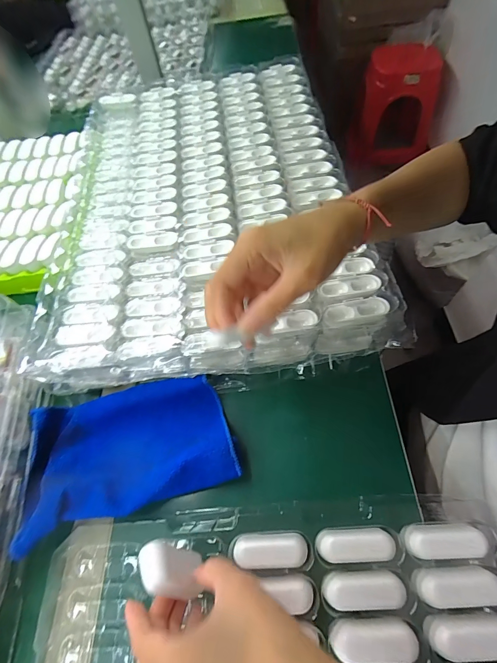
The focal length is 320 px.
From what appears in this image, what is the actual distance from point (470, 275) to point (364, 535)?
981 mm

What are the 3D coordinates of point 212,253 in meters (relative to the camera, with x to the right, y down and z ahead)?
(-0.045, -0.097, 0.396)

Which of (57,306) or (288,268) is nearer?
(288,268)

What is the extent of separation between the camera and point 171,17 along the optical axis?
957mm

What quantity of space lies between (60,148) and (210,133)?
0.33 m

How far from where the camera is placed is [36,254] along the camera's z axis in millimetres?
478

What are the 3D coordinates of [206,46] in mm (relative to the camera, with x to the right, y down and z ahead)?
(-109, -739, 820)

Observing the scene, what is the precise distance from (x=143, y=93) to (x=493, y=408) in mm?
734

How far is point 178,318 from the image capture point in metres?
0.37

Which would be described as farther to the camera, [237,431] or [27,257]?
[27,257]

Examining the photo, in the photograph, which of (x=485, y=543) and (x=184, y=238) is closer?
(x=485, y=543)

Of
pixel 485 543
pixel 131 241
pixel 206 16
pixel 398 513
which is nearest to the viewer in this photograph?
pixel 485 543

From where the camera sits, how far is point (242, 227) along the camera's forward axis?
41.4 centimetres

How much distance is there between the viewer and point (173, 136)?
53.4cm

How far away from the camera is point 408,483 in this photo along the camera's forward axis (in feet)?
1.02

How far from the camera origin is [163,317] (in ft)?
1.23

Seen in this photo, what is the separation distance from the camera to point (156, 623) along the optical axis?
0.777ft

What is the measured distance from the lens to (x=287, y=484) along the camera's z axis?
31.3cm

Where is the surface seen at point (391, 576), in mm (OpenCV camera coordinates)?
(118, 202, 261)

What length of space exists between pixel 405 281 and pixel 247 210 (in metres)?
1.08

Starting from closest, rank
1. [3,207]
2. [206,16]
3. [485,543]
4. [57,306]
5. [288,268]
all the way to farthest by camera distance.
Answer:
[288,268], [485,543], [57,306], [3,207], [206,16]

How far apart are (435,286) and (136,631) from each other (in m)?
1.31

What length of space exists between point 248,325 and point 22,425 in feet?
1.01
